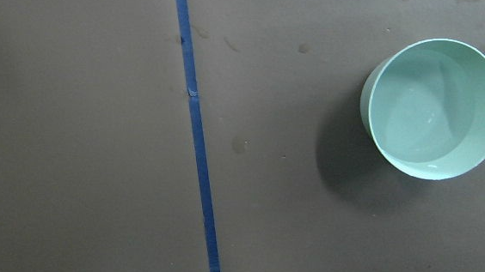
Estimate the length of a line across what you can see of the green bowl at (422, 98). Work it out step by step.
True size ≈ 12.2 cm
Edge pixels: (422, 40), (422, 178)
Apparent size = 178 − 40 = 138 px
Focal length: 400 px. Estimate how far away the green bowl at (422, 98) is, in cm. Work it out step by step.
Distance = focal length × true size / apparent size = 400 × 12.2 / 138 = 35.4 cm
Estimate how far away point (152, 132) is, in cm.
36.3
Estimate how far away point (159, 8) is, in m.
0.361
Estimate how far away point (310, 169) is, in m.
0.372
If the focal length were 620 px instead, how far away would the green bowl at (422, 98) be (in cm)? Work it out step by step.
Distance = focal length × true size / apparent size = 620 × 12.2 / 138 = 54.8 cm
